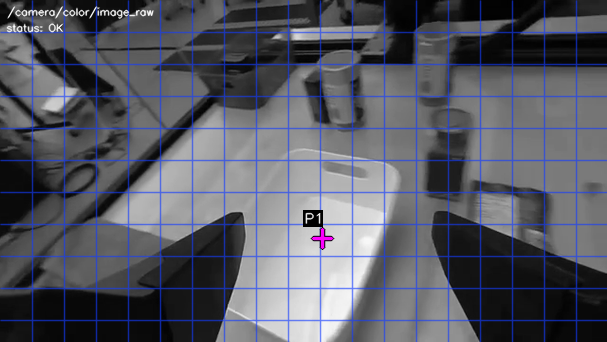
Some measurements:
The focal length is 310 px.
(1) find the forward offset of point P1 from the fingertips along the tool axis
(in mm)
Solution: 228 millimetres
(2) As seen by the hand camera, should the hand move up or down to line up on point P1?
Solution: Down
